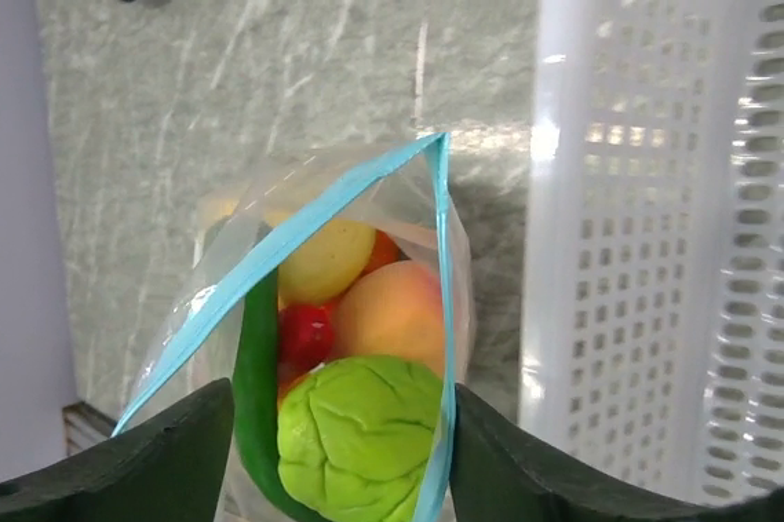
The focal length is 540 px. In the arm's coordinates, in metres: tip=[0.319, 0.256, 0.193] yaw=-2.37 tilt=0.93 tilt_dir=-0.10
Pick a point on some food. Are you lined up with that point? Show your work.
Food: at (357, 423)
Going straight down, the gripper lands at: (569, 308)
Error right in the picture: about -0.019 m
Error up in the picture: about -0.024 m
Picture right, in the arm's axes = (cos(yaw), sin(yaw)) = (cos(-2.37), sin(-2.37)) = (-0.717, -0.697)
Picture up, in the arm's axes = (-sin(yaw), cos(yaw)) = (0.697, -0.717)
Move = error right * picture right + error up * picture up = -0.019 * (-0.717, -0.697) + (-0.024) * (0.697, -0.717) = (-0.003, 0.030) m
Goal = tip + move = (0.319, 0.256) + (-0.003, 0.030) = (0.316, 0.286) m
Length of the move = sqrt((-0.003)^2 + 0.030^2) = 0.030 m
Lined up (within 0.02 m)? 0.030 >= 0.02, so no
